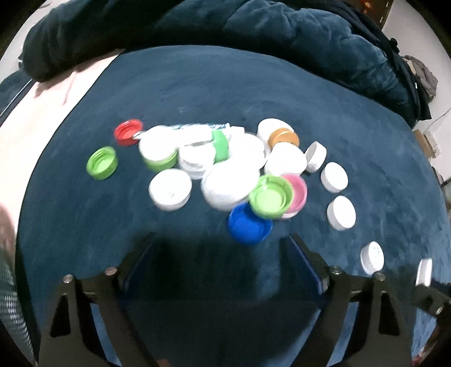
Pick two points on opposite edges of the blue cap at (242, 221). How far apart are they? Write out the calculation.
Real size ≈ 3.1 cm
Endpoints: (230, 213), (265, 238)
Size in the image = sqrt((265 - 230)^2 + (238 - 213)^2) = 43 px
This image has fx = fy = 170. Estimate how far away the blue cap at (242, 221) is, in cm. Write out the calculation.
Distance = focal length * real size / size in the image = 170 * 3.1 / 43 = 12.3 cm
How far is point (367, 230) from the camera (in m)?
0.14
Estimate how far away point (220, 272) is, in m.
0.11
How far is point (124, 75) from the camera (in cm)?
20.9
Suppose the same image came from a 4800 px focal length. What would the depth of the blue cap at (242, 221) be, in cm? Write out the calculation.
Distance = focal length * real size / size in the image = 4800 * 3.1 / 43 = 346.0 cm
